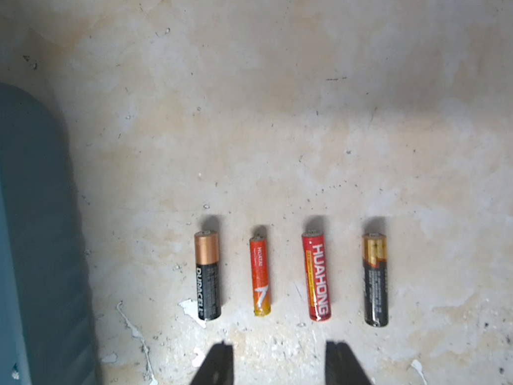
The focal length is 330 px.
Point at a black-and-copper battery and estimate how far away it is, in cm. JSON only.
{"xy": [206, 275], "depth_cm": 19.6}
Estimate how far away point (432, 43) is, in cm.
19.4
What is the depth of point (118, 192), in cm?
20.9
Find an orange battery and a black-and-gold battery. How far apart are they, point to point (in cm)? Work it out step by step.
Orange battery: pixel (259, 271), depth ≈ 19.8 cm
Black-and-gold battery: pixel (375, 280), depth ≈ 19.1 cm
Difference in the image plane ≈ 6.6 cm
Depth difference = 19.8 - 19.1 = 0.7 cm
Total distance = sqrt(difference in the image plane^2 + depth difference^2) = sqrt(6.6^2 + 0.7^2) = 6.6 cm
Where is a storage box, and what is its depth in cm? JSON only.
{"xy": [45, 242], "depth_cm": 17.6}
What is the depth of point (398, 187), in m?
0.200
